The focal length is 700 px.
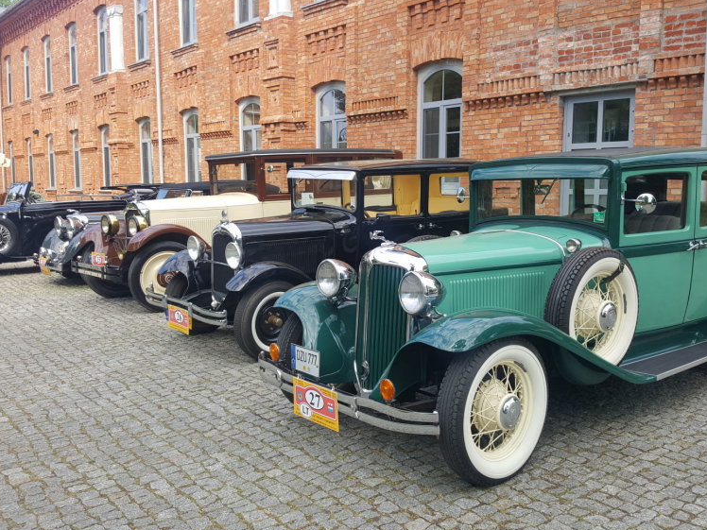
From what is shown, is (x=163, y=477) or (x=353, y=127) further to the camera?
(x=353, y=127)

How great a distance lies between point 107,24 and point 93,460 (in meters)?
19.1

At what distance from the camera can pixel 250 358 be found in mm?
6157

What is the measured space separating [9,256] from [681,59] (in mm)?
10100

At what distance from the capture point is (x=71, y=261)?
9.40m

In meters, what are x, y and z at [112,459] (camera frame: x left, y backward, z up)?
(1.37, -4.01, -1.11)

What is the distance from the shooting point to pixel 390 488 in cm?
356

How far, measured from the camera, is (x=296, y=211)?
24.0 feet

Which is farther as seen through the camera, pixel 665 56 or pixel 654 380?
pixel 665 56

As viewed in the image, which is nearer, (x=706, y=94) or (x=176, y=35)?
(x=706, y=94)

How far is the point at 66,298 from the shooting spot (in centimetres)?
952

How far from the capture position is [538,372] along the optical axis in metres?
3.67

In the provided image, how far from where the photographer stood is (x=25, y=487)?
3.69 meters

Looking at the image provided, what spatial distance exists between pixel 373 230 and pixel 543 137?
11.8ft

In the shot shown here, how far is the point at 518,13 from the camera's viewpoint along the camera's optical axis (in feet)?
30.5

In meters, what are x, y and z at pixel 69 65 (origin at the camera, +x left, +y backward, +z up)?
(9.41, -23.39, 6.61)

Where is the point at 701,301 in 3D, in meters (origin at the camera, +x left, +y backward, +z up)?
(-2.46, -4.90, -0.26)

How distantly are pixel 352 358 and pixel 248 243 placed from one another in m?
2.45

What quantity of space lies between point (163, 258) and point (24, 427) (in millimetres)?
4039

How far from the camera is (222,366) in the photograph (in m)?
5.93

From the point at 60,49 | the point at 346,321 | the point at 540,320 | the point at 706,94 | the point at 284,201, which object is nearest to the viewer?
the point at 540,320

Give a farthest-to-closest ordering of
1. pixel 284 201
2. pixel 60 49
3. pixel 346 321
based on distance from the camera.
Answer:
pixel 60 49
pixel 284 201
pixel 346 321

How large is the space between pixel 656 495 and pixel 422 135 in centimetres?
836
